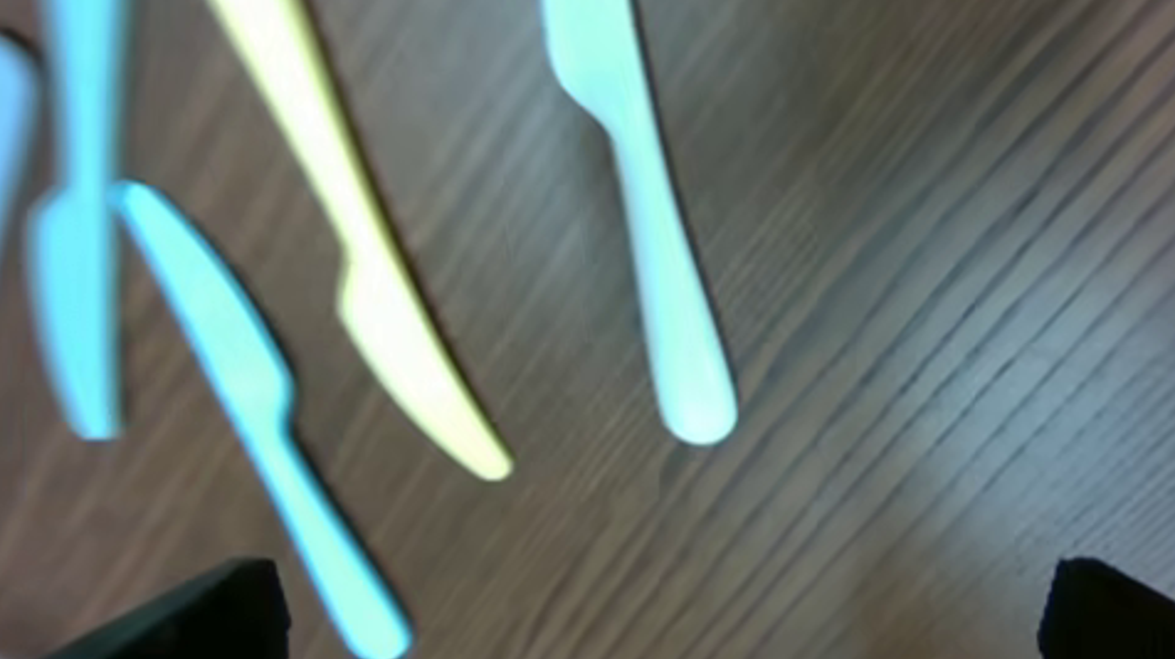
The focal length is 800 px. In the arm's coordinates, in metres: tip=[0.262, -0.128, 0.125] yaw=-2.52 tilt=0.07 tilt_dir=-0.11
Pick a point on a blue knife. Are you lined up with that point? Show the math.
Blue knife: pixel (223, 324)
Going straight down, the gripper lands at: (678, 259)
Error right in the picture: about -0.133 m
Error up in the picture: about -0.025 m
Picture right, in the arm's axes = (cos(yaw), sin(yaw)) = (cos(-2.52), sin(-2.52)) = (-0.813, -0.582)
Picture up, in the arm's axes = (-sin(yaw), cos(yaw)) = (0.582, -0.813)
Move = error right * picture right + error up * picture up = -0.133 * (-0.813, -0.582) + (-0.025) * (0.582, -0.813) = (0.094, 0.098) m
Target = tip + move = (0.262, -0.128) + (0.094, 0.098) = (0.356, -0.030) m
Length of the move = sqrt(0.094^2 + 0.098^2) = 0.136 m
Lined up (within 0.02 m)? 0.136 >= 0.02, so no
